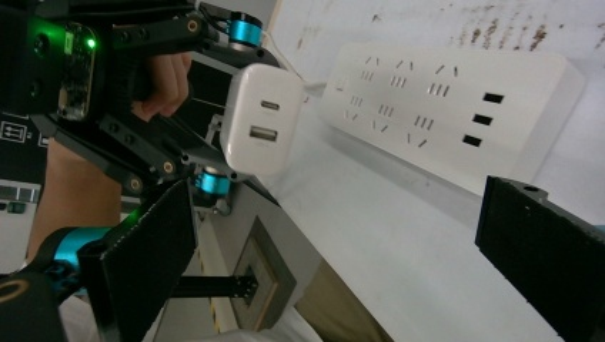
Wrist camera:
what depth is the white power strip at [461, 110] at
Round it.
0.20 m
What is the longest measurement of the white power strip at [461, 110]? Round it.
0.21 m
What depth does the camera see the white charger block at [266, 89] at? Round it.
0.13 m
